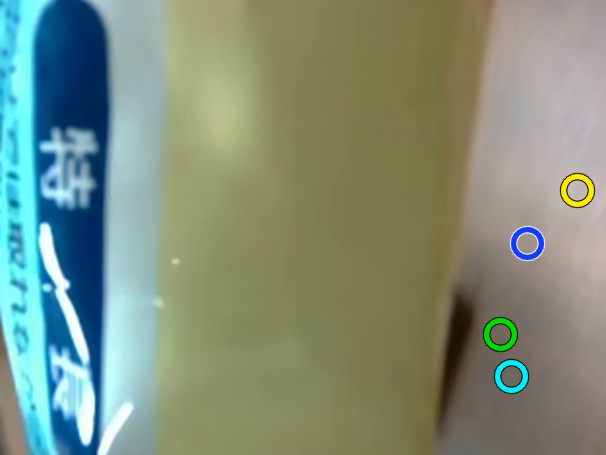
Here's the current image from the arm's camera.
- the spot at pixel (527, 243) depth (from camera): 24.5 cm
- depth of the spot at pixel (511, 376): 23.9 cm
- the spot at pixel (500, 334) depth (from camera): 24.6 cm
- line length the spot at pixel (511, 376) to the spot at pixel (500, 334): 1.5 cm
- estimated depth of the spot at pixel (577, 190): 23.5 cm
